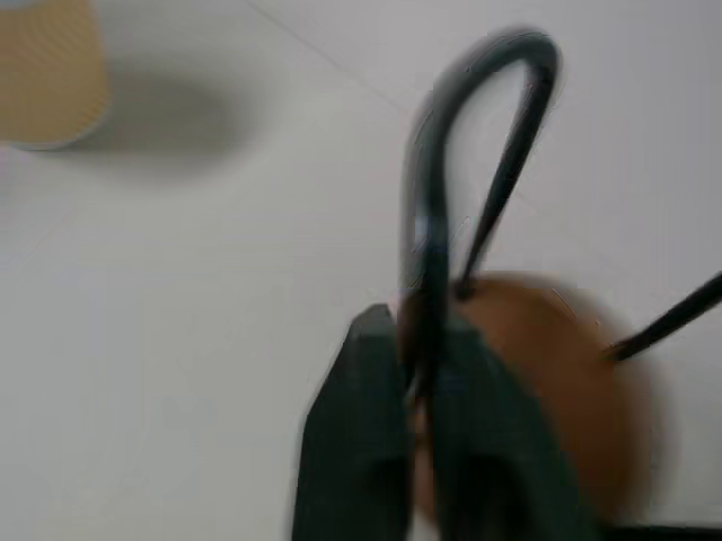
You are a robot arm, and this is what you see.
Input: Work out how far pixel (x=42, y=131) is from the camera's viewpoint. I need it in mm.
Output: About 185 mm.
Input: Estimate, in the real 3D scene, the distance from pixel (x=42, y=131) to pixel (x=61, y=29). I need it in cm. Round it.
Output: About 5 cm.
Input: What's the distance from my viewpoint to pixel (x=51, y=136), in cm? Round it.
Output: About 19 cm.
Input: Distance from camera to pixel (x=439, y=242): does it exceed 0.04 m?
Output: Yes.
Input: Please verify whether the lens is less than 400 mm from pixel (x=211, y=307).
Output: Yes.
